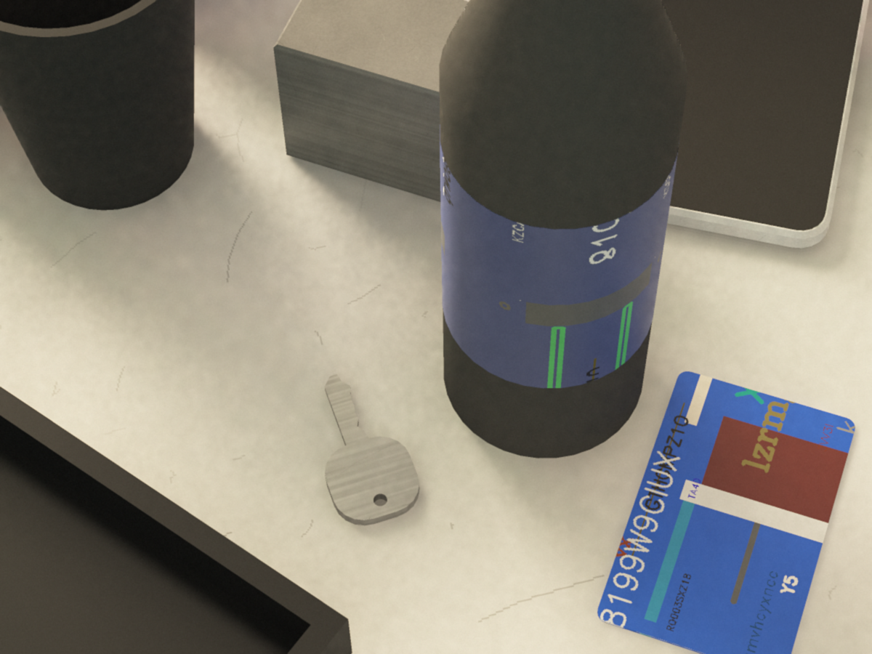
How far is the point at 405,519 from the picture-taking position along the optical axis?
0.56 meters

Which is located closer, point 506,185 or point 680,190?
point 506,185

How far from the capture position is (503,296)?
50.9cm

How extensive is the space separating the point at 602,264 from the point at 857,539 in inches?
5.01

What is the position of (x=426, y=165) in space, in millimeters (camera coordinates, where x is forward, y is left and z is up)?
(611, 3, 50)

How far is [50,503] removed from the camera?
0.57 metres

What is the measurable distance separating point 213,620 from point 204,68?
0.20m

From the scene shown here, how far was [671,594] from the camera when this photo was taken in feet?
1.81

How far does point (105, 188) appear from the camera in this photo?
24.14 inches

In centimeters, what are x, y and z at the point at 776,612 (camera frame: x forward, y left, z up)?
(54.7, -9.4, -7.9)

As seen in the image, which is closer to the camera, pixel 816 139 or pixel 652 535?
pixel 652 535

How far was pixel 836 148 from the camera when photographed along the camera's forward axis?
0.62 m

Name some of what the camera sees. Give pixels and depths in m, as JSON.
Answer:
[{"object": "key", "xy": [366, 467], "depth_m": 0.570}]

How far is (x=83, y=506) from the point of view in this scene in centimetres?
56.5

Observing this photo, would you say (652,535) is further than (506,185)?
Yes

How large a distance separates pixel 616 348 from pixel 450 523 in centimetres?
7.4

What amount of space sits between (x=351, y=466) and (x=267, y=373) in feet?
0.14

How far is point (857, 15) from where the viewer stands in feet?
2.15
